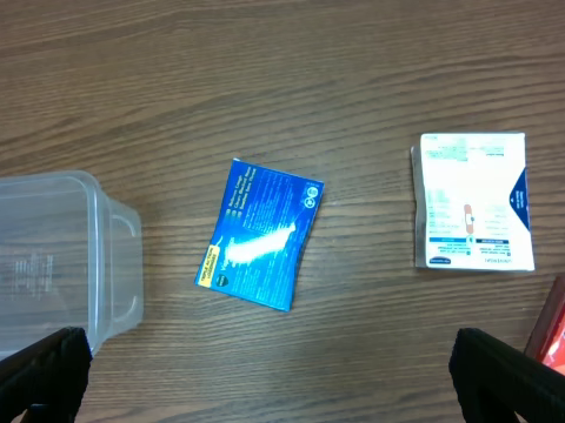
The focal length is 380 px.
> What's the difference between how far the point at (98, 27) is and how far the point at (394, 389) is from the camera? A rough figure will do.
about 8 centimeters
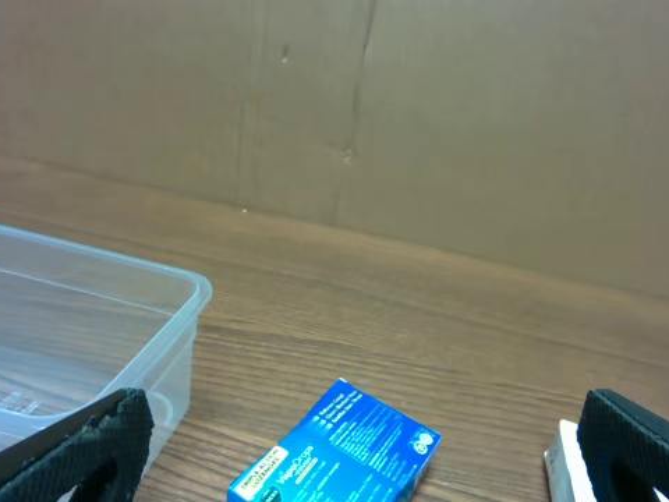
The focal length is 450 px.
> What's the difference between how far the point at (179, 128) is and how far the point at (594, 437) is from the camera? A rough figure will do.
about 56 centimeters
